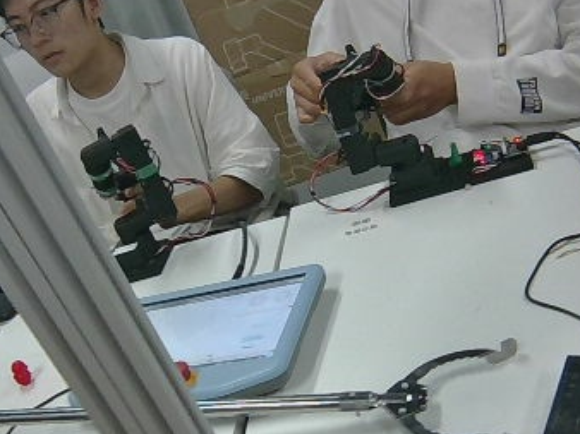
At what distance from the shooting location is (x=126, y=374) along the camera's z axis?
48.4 centimetres

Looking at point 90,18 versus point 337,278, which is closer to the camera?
point 337,278

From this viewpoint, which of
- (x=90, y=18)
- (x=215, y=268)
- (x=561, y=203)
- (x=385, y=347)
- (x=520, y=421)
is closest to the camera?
(x=520, y=421)

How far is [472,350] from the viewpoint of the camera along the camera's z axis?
30.86 inches

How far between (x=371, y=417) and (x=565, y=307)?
0.747ft

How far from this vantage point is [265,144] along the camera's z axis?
1589 mm

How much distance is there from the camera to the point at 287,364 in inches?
32.98

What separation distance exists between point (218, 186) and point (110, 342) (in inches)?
40.81

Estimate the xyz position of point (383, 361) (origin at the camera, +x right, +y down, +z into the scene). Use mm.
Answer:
(99, 152, 836)

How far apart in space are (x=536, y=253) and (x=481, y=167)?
0.21 m

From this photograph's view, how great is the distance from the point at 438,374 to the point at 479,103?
0.60 m

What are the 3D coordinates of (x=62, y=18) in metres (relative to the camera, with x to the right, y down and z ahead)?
(-0.398, -0.347, 1.424)

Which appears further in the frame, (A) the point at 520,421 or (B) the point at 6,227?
(A) the point at 520,421

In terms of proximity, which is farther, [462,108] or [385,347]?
[462,108]

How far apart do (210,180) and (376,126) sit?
49.6cm

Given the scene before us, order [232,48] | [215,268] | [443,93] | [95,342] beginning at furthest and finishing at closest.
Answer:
[232,48], [443,93], [215,268], [95,342]

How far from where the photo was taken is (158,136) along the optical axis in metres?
1.55

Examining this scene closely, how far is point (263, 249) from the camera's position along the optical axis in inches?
45.42

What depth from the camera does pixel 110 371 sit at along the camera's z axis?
48.2 centimetres

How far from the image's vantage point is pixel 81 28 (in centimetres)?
146.0

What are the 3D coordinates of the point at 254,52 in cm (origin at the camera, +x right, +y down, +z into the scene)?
(-12.6, -58.5, 290.4)

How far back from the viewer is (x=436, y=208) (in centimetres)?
107.3

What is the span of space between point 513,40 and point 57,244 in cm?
103.8
